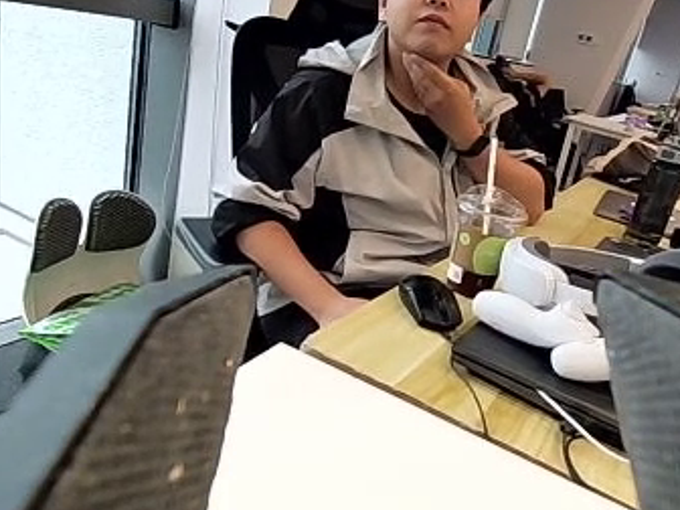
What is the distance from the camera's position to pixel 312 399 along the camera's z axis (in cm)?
50.5

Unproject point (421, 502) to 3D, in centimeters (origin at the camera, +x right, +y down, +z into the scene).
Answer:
(5.6, 17.0, 41.3)

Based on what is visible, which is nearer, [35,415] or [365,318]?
[35,415]

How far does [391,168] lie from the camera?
3.339 ft

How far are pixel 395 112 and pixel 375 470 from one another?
2.291ft

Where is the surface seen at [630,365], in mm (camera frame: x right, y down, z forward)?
(41, 16, 82)

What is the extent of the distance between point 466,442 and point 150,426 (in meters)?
0.450

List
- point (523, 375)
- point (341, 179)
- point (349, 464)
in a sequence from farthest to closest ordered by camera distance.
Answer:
1. point (341, 179)
2. point (523, 375)
3. point (349, 464)

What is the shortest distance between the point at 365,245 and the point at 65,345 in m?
0.971

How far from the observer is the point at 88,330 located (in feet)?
0.241

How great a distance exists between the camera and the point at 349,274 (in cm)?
103.6

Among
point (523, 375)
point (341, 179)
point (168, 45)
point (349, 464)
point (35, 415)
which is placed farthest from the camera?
point (168, 45)

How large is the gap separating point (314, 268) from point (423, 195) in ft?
0.772

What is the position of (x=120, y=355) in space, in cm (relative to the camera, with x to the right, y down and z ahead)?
(-2.3, 1.1, 6.8)

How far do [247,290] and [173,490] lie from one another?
32 mm

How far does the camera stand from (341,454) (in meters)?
0.448

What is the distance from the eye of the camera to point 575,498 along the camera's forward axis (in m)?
0.436

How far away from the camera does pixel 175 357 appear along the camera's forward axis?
0.247 ft

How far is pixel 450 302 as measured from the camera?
703 millimetres

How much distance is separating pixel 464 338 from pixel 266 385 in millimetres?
215

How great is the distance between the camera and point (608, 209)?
1.499 m

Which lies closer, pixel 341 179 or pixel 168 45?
pixel 341 179
